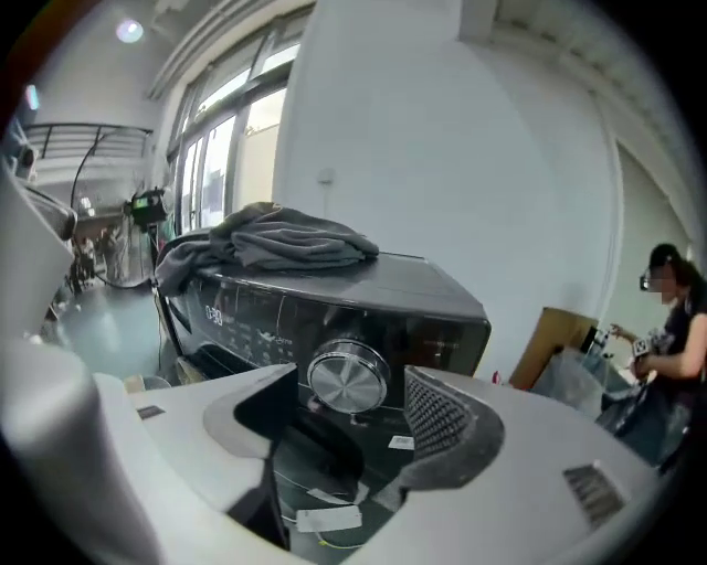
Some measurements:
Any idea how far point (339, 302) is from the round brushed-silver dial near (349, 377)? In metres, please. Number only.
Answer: 0.054
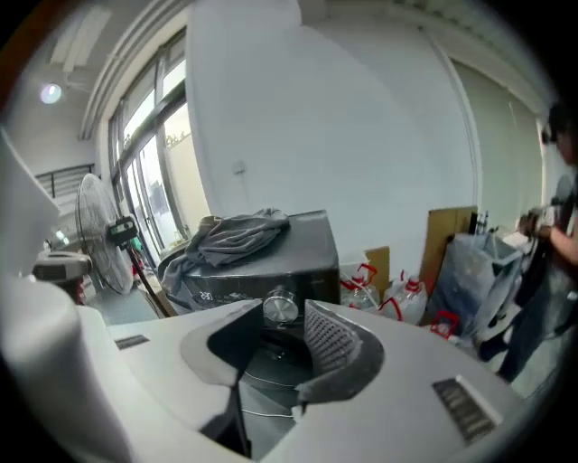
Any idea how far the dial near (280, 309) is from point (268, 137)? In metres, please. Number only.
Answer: 0.941
